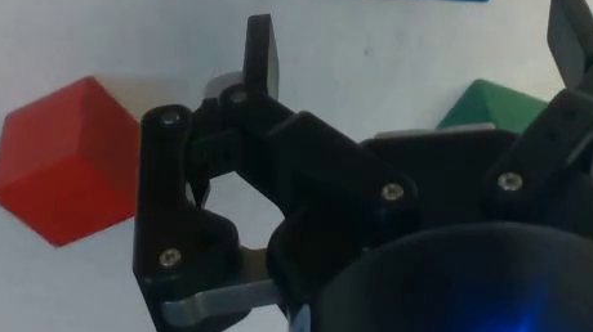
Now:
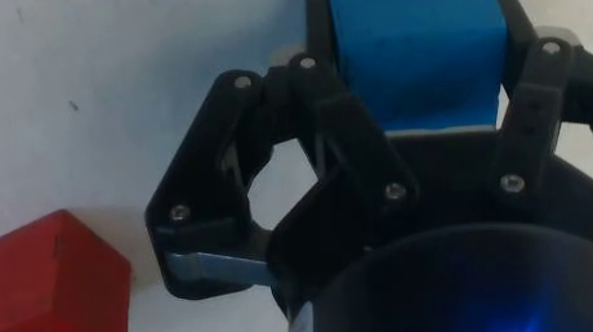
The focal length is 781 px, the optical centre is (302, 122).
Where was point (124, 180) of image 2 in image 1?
[146, 52]
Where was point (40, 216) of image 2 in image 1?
[69, 84]
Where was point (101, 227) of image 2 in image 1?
[124, 100]
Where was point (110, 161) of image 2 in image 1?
[134, 30]
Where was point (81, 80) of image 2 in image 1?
out of view
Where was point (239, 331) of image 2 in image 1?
[249, 222]
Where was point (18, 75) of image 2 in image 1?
out of view
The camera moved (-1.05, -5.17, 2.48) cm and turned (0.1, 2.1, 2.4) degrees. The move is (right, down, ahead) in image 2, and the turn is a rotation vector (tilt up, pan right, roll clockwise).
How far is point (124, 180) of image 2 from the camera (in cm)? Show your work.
In image 1: (146, 52)
Lens distortion: small
With the camera's turn undone = (146, 52) rotated by (-0.1, -2.1, -2.4) degrees = (113, 60)
Parallax in y = 60 − 180 = -120 px
Pixels from centre = 60 − 122 = -62 px
Depth = (focal length × move down − pixels from centre × move ahead) / parallax = (781 × (-5.17) − (-62) × 2.48) / (-120) = (-4037.77 − (-153.76)) / (-120) = -3884.01 / (-120) = 32.4 cm
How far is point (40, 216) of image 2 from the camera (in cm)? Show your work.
In image 1: (69, 84)
Lens distortion: small
With the camera's turn undone = (69, 84) rotated by (-0.1, -2.1, -2.4) degrees = (36, 95)
Parallax in y = 95 − 216 = -121 px
Pixels from centre = 95 − 122 = -27 px
Depth = (focal length × move down − pixels from centre × move ahead) / parallax = (781 × (-5.17) − (-27) × 2.48) / (-121) = (-4037.77 − (-66.96)) / (-121) = -3970.81 / (-121) = 32.8 cm
